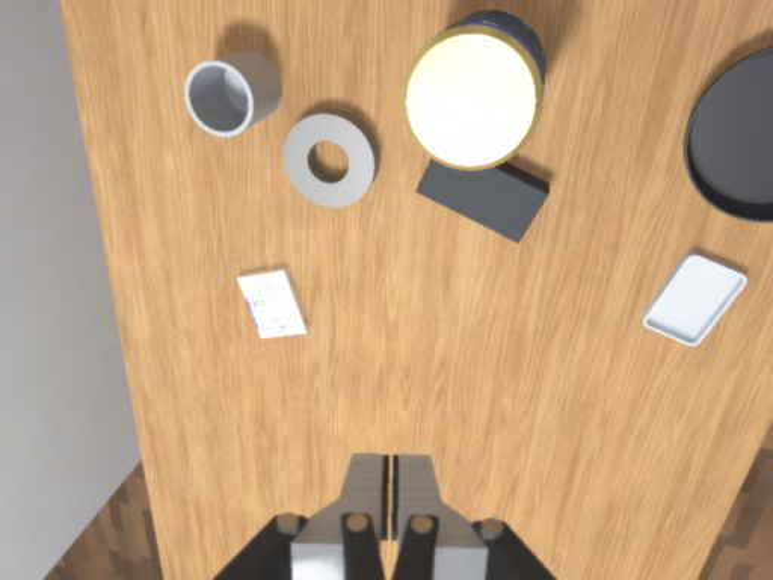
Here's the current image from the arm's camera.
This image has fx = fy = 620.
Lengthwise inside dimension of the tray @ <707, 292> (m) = 0.06
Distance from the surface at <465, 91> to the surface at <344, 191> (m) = 0.16
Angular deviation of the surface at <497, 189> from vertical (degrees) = 90
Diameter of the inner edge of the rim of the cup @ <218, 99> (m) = 0.04
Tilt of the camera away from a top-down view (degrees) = 31
